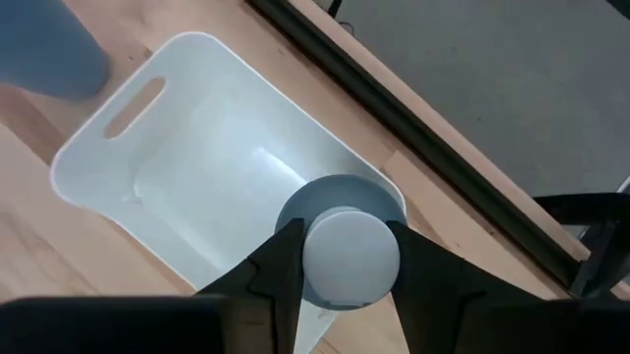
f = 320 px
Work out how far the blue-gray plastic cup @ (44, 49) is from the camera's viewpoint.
approx. 21.0 cm
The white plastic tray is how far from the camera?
approx. 27.8 cm
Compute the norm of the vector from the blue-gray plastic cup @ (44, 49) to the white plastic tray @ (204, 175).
approx. 13.5 cm
